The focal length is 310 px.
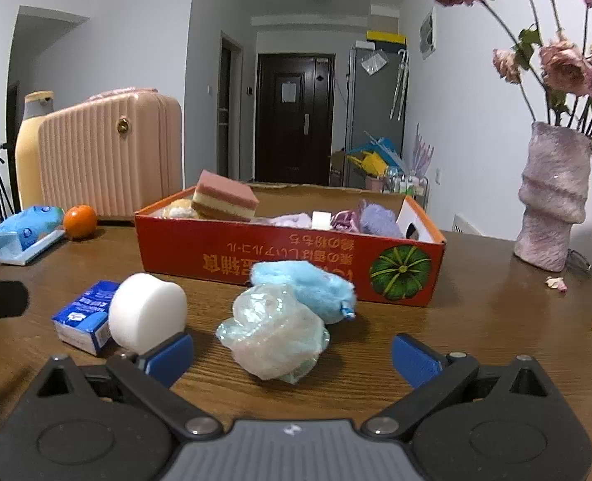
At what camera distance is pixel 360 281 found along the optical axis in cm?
29.2

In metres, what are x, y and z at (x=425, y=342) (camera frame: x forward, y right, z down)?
(0.239, 0.113, 0.087)

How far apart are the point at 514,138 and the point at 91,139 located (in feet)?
3.92

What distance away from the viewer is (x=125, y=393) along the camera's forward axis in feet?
0.22

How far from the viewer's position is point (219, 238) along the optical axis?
0.988ft

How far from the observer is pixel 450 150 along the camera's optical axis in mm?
1482

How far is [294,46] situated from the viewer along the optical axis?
4058 millimetres

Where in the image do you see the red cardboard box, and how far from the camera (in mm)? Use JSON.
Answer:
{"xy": [292, 241], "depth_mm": 288}

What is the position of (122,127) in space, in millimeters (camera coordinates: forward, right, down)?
(430, -286, -194)

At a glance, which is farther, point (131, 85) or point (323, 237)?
point (131, 85)

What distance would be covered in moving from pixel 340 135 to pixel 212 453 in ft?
15.88

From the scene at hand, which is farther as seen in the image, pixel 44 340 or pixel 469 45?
pixel 469 45

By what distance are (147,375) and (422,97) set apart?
8.202 ft

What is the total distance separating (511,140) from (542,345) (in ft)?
3.06

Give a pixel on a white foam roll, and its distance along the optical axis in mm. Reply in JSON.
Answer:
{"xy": [148, 314], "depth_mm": 184}

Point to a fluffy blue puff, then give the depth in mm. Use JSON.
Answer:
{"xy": [304, 289], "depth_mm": 215}

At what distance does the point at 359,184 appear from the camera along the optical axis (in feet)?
9.62

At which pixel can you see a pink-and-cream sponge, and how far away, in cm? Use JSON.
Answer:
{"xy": [224, 197], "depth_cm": 32.6}

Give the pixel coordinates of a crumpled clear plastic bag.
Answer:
[274, 334]

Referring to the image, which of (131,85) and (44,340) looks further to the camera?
(131,85)

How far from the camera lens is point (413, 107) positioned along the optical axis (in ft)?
7.70

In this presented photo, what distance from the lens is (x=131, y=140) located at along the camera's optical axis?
439mm

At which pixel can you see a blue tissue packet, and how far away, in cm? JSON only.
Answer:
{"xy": [84, 316], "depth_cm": 20.3}
